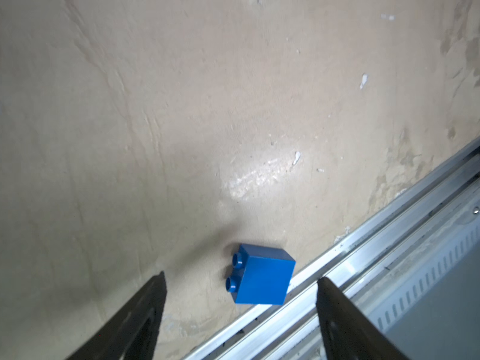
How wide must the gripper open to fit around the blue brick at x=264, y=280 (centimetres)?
approximately 4.1 centimetres
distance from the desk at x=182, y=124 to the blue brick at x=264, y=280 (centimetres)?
approximately 10.6 centimetres
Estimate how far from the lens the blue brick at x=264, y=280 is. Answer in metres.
approximately 0.133 metres
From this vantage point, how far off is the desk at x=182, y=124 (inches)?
approximately 4.6 inches
